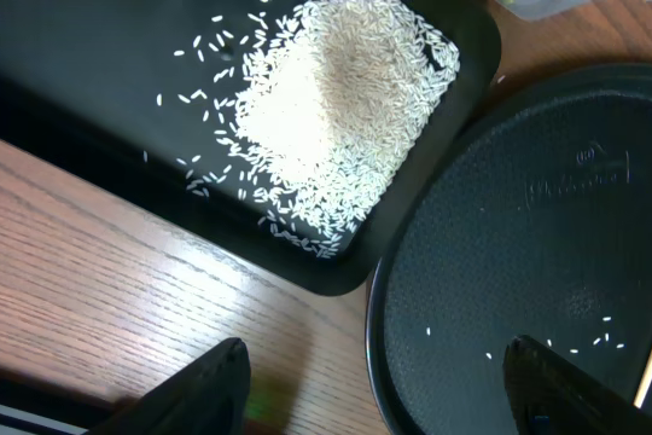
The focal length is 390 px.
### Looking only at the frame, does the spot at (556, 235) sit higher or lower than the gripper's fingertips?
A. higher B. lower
A. higher

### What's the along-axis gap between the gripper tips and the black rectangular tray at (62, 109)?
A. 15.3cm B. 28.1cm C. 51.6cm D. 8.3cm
A. 15.3cm

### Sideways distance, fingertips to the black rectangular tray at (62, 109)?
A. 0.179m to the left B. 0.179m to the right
A. 0.179m to the left

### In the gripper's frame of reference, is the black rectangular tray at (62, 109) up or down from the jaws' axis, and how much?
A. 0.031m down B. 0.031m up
B. 0.031m up

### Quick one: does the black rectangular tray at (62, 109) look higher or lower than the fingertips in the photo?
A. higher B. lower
A. higher

